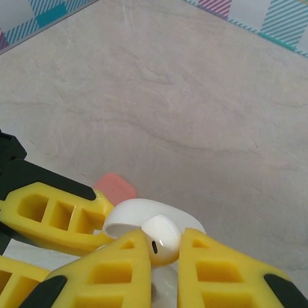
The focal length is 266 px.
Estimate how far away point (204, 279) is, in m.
0.072
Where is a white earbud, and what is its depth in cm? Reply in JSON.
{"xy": [160, 235], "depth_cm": 8.5}
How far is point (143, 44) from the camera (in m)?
0.562
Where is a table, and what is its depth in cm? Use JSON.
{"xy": [230, 98], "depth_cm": 48.1}
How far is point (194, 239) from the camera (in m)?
0.083
